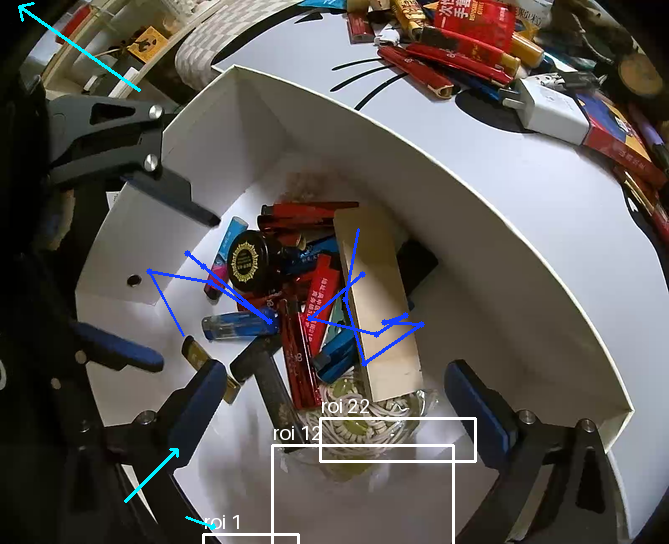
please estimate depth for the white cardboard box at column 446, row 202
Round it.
Approximately 9 cm
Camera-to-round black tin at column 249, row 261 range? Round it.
Approximately 19 cm
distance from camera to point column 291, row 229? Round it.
Approximately 20 cm
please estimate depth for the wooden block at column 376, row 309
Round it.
Approximately 15 cm
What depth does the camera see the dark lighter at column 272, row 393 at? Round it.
Approximately 17 cm
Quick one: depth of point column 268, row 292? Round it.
Approximately 20 cm
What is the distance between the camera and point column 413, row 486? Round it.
Approximately 14 cm
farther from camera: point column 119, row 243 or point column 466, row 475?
Point column 119, row 243
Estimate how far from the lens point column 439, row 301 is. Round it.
Approximately 17 cm
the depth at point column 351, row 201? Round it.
Approximately 19 cm
